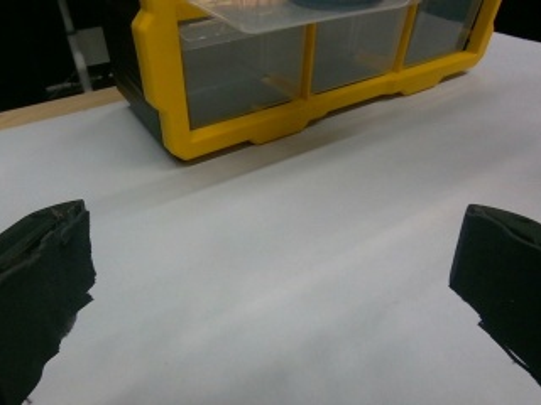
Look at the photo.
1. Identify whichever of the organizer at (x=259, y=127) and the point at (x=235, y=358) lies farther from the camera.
The organizer at (x=259, y=127)
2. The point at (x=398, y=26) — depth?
361 millimetres
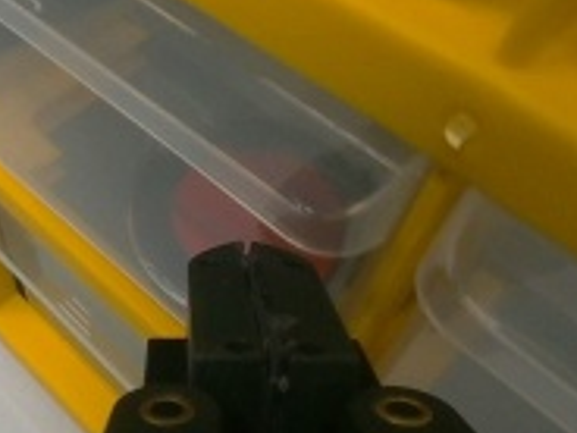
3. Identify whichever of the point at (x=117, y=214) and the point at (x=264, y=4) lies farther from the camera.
The point at (x=117, y=214)
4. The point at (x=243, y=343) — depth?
85 millimetres
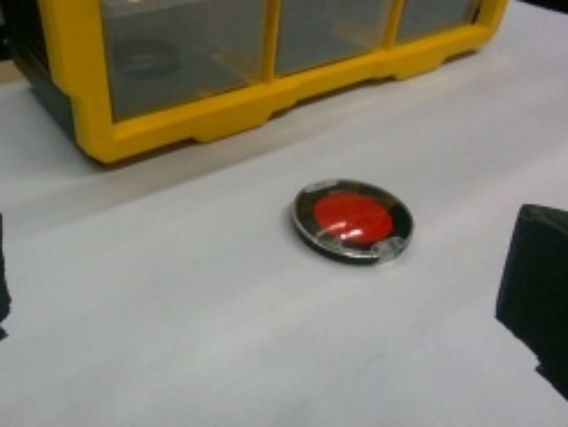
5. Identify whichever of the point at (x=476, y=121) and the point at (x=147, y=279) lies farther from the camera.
The point at (x=476, y=121)
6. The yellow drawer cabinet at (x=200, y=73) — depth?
308 millimetres
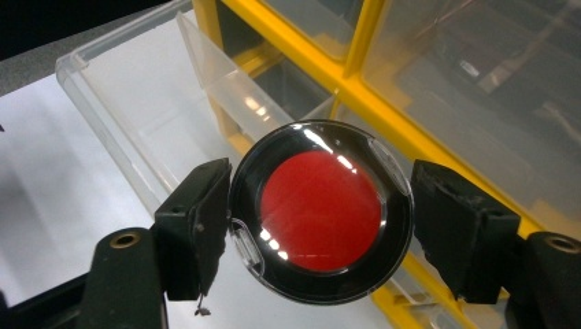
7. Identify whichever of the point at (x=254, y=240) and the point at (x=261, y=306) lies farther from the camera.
The point at (x=261, y=306)
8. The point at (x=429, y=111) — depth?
118 millimetres
